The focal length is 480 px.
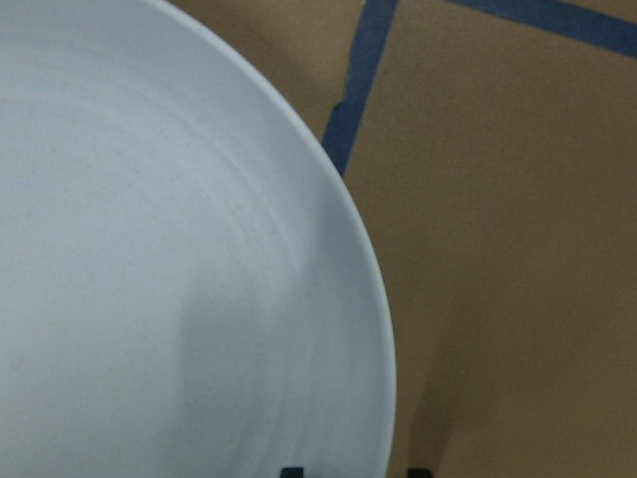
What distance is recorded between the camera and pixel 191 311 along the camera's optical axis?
157mm

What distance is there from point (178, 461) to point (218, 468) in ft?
0.045

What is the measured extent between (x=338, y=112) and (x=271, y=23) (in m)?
0.035

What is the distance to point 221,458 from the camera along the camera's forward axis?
0.529ft

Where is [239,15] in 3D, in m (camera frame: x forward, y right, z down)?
(0.150, -0.025, -0.070)

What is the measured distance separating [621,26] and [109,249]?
0.176m

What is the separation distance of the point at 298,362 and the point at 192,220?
0.184 ft

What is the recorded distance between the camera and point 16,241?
0.154m

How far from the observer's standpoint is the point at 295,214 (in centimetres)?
14.0

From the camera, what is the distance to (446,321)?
157 mm

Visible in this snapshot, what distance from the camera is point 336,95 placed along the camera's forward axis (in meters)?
0.152

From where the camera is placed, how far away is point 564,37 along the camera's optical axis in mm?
149

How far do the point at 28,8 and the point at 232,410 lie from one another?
0.443ft

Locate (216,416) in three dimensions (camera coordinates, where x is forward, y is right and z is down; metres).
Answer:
(0.161, -0.034, 0.059)

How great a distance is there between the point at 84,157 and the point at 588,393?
18.0 centimetres

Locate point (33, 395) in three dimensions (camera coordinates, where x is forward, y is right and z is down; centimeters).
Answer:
(16.0, -9.5, 5.2)

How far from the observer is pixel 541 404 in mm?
159

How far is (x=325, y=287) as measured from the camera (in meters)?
0.142
